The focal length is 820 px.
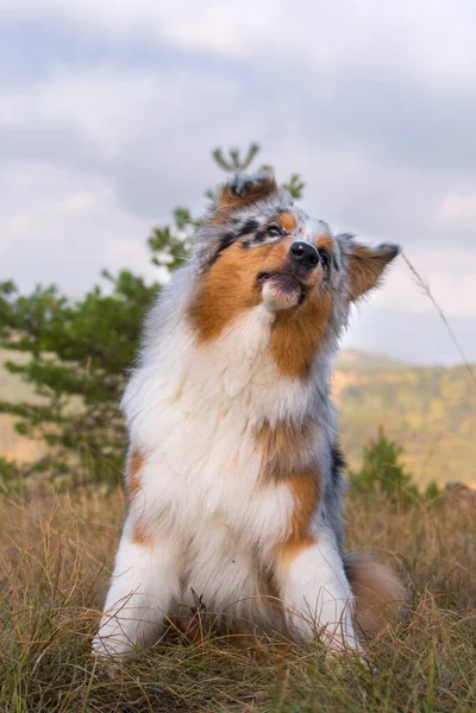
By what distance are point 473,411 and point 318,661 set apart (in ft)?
159

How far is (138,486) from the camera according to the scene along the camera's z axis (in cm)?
411

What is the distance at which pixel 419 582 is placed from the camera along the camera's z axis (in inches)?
216

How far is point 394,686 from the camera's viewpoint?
297 cm

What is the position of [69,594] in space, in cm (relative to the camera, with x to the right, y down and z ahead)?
(-78, 110, 380)

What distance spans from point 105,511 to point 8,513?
916 mm

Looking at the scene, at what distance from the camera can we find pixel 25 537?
17.2 ft

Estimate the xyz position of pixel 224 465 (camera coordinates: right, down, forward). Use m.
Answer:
(-0.07, 0.53, 3.99)

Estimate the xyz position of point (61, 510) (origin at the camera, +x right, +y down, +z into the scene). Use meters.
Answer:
(-1.53, 1.33, 7.11)

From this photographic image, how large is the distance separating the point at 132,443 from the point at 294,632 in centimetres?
125

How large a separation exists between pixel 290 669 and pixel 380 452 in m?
8.06

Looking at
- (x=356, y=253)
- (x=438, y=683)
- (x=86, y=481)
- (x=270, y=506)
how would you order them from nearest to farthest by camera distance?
(x=438, y=683), (x=270, y=506), (x=356, y=253), (x=86, y=481)

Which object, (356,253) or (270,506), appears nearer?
(270,506)

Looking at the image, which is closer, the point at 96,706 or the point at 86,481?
the point at 96,706

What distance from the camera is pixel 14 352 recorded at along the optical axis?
15281mm

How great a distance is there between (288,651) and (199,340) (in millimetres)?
1597

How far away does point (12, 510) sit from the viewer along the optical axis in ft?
28.5

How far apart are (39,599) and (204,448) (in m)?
1.06

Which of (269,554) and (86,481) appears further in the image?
(86,481)

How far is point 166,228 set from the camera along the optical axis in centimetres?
1362

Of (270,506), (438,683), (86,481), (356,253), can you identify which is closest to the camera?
(438,683)

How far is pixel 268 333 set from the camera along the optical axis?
13.2ft

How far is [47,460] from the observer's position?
14.1 m
